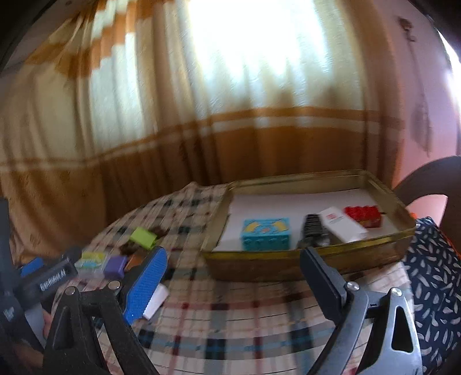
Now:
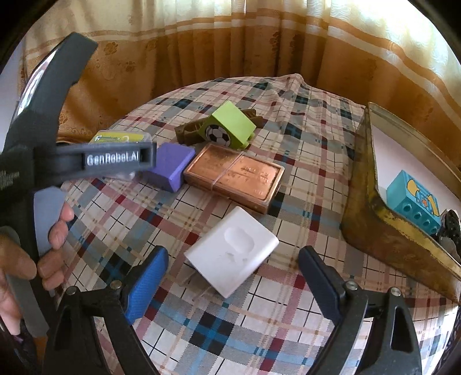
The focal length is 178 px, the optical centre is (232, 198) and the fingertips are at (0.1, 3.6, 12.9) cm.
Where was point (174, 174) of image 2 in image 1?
[120, 270]
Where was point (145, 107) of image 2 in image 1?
[100, 235]
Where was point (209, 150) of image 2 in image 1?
[135, 255]
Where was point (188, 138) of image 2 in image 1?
[125, 251]
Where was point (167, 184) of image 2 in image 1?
[118, 276]
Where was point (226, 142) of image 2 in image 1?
[142, 250]
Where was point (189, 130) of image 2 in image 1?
[125, 247]
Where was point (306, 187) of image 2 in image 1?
[188, 260]
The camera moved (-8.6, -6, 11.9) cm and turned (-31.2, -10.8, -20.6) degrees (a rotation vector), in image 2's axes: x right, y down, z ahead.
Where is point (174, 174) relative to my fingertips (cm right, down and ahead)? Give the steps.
Same point in image 1: (120, 270)
Lens distortion: too large to triangulate
Estimated depth ≈ 13.6 cm
Right of the camera ≈ -4.6 cm
Down from the camera ≈ -2.0 cm
Offset = (right, down, depth) − fingertips = (-4.6, -2.0, 13.6) − (0.1, 3.6, 12.9) = (-4.7, -5.6, 0.7) cm
Between the fingers? no
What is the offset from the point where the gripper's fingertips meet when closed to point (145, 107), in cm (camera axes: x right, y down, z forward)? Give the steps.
Same point in image 1: (100, 235)
Lens distortion: too large to triangulate
Estimated depth ≈ 22.6 cm
Right of the camera ≈ -13.5 cm
Down from the camera ≈ -14.3 cm
Offset = (right, down, depth) − fingertips = (-13.5, -14.3, 22.6) − (0.1, 3.6, 12.9) = (-13.6, -17.9, 9.7) cm
Between the fingers? no
